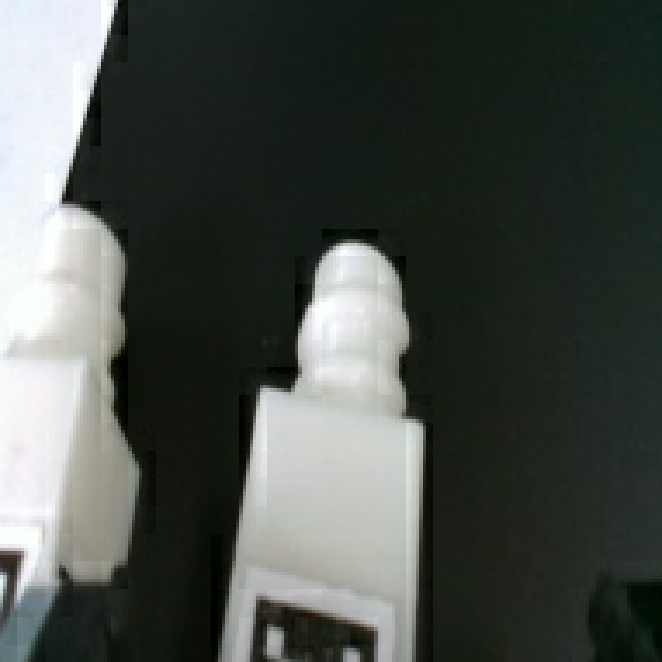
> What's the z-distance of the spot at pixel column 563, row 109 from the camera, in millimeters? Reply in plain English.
The camera is separated from the spot at pixel column 563, row 109 by 161 millimeters.
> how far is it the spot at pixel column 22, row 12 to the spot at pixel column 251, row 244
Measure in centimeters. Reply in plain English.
The spot at pixel column 22, row 12 and the spot at pixel column 251, row 244 are 9.9 centimeters apart.
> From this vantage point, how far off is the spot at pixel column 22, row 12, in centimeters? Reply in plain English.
From where the picture was taken, the spot at pixel column 22, row 12 is about 18.3 centimeters away.
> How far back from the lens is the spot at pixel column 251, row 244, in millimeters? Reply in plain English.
Seen from the camera, the spot at pixel column 251, row 244 lies at a depth of 149 millimeters.
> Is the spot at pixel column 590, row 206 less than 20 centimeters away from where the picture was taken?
yes
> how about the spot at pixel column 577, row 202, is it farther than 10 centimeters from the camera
yes
